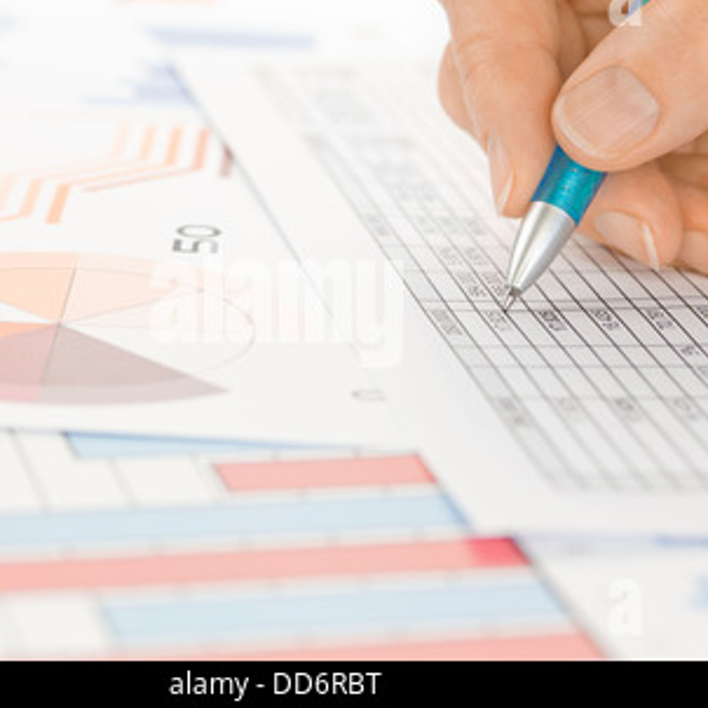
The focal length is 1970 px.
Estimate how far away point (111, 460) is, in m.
0.292
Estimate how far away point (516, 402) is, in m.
0.309
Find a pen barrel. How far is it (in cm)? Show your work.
Position in the image: (568, 186)
Endpoints: (549, 165), (589, 205)
Size in pixels = sqrt((589 - 549)^2 + (205 - 165)^2) = 57 px
Real size ≈ 1.0 cm
Distance from the camera = focal length * real size / size in pixels = 1970 * 1.0 / 57 = 34.6 cm
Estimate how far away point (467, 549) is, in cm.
28.0
